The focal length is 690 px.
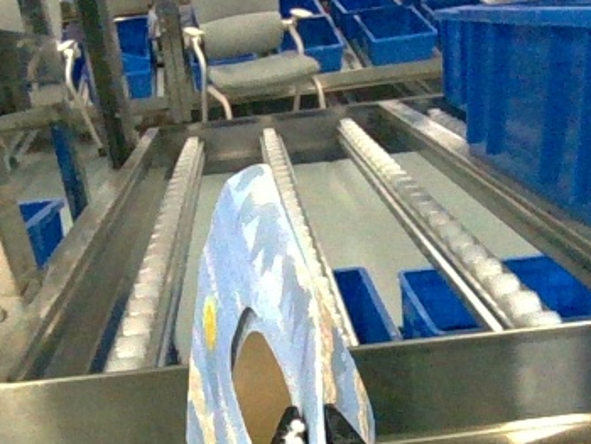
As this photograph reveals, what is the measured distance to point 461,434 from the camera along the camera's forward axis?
0.460 m

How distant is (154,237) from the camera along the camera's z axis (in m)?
0.789

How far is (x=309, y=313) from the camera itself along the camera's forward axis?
106 mm

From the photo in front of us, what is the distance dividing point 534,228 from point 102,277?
0.435m

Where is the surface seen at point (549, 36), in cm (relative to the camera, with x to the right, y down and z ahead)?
(22.5, -16.5, 63.9)

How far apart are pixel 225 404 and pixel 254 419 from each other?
0.068 ft

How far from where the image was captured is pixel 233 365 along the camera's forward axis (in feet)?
0.491

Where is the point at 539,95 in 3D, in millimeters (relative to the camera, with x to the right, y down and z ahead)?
(230, -120, 677)

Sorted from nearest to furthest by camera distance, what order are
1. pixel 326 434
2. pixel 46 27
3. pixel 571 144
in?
pixel 326 434
pixel 571 144
pixel 46 27

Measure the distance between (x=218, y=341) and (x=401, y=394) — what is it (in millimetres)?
308

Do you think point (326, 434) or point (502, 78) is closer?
point (326, 434)

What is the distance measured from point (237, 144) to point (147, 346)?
0.781 m

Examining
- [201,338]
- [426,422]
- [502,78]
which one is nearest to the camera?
[201,338]

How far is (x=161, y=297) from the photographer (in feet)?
2.076

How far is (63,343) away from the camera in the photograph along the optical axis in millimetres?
526

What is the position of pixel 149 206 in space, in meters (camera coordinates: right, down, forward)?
(-0.207, -0.021, 0.955)

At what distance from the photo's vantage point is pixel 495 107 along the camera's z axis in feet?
2.589

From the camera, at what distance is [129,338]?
0.536 metres

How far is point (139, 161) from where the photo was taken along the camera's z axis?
103.8cm

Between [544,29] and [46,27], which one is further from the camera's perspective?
[46,27]

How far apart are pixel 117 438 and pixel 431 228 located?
421 mm

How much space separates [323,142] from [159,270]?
662 millimetres

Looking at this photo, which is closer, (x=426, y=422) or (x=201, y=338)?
(x=201, y=338)
